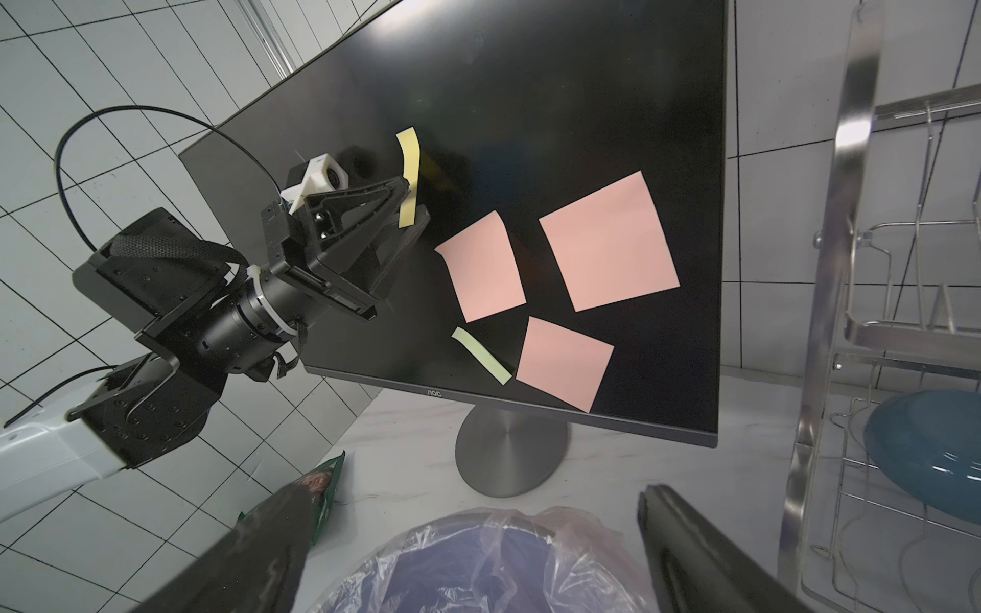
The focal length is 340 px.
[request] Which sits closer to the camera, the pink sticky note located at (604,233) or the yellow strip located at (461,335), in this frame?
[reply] The pink sticky note.
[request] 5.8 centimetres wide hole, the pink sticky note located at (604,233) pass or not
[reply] Nope.
